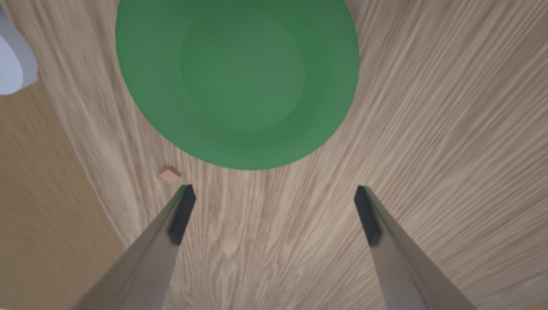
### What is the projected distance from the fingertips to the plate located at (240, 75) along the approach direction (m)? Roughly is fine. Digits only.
0.13

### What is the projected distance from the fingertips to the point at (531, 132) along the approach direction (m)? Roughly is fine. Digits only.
0.13

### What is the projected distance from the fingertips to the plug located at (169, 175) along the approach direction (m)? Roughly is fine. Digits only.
0.14

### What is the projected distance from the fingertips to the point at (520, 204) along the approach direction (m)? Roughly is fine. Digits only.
0.13

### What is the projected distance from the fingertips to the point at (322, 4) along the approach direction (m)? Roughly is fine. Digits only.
0.12

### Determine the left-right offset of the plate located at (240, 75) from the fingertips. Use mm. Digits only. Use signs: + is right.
-34

